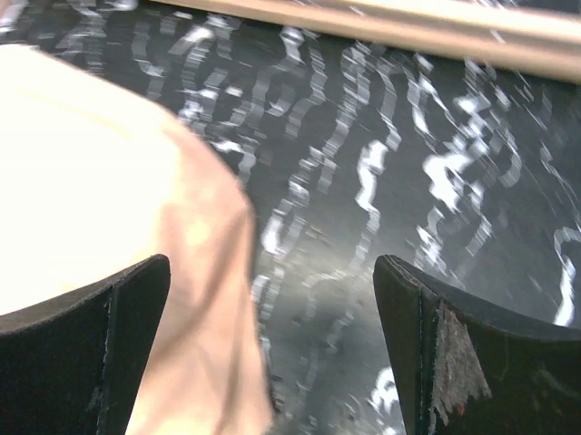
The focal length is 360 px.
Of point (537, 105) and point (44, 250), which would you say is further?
point (537, 105)

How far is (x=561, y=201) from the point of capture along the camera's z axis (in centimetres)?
24.7

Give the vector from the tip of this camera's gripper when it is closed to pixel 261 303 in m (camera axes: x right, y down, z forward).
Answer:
(-0.012, 0.040, 0.095)

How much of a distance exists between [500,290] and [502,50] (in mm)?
172

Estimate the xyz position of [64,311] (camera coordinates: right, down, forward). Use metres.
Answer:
(-0.056, 0.022, 0.087)

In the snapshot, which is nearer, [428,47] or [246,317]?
[246,317]

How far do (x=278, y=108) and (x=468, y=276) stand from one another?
0.607 ft

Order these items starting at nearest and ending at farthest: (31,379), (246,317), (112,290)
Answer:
(31,379)
(112,290)
(246,317)

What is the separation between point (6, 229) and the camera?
19.3 cm

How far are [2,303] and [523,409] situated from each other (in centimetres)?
22.2

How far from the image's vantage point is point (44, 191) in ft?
0.649

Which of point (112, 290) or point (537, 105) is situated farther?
point (537, 105)

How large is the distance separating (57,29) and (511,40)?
36.8 centimetres

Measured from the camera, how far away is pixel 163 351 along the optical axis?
204 mm

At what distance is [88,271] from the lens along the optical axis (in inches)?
7.36

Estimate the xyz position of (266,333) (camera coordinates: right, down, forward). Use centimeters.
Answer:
(-1.7, 7.5, 24.0)

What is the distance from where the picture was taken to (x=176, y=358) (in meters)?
0.211

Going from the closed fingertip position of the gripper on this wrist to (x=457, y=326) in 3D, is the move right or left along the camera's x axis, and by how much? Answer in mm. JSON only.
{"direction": "right", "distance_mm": 46}

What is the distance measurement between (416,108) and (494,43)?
2.67 inches

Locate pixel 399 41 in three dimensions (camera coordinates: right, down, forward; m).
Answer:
(0.084, -0.140, 0.275)

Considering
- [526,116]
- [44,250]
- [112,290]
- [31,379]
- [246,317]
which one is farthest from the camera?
[526,116]

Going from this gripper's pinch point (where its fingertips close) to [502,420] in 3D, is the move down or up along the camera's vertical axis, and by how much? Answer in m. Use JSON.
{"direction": "down", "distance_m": 0.022}

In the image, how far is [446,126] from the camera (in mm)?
266

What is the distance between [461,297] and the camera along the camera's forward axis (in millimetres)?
97

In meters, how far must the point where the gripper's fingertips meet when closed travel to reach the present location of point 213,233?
0.067

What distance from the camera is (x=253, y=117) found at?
0.911ft

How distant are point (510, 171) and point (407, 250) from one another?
0.096 m
